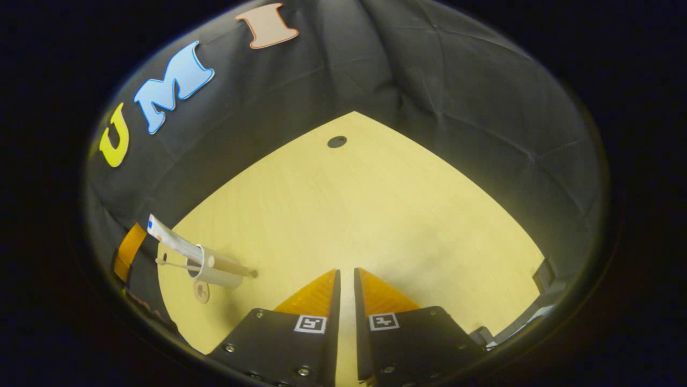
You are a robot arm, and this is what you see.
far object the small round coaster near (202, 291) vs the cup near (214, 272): small round coaster
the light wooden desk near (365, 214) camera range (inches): 12.3
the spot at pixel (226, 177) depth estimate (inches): 22.6
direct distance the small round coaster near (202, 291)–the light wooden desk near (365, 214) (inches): 18.8
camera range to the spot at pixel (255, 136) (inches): 20.4
